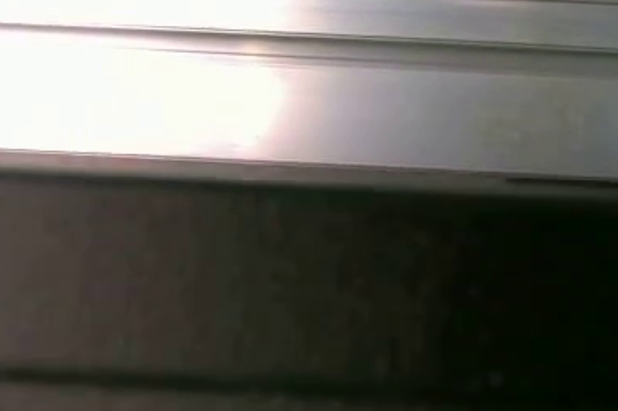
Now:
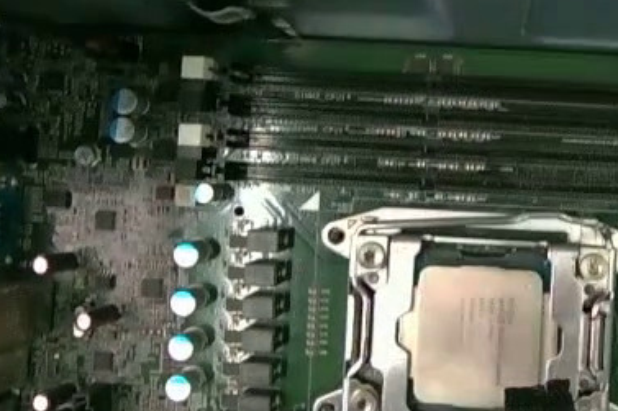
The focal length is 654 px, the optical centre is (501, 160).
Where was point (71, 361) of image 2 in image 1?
out of view
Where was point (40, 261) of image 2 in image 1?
out of view
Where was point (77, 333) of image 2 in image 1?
out of view
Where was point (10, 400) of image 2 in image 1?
out of view
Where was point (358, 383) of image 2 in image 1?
out of view
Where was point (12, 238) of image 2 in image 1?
out of view
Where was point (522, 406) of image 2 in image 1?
out of view
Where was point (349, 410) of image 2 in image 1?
out of view
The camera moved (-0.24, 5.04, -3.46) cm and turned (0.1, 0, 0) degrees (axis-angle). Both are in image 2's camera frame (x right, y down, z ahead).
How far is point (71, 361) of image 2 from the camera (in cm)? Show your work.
Same point in image 1: out of view, so can't triangulate
Depth ≈ 20.6 cm
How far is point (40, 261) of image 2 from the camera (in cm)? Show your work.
Same point in image 1: out of view, so can't triangulate
Depth ≈ 19.4 cm
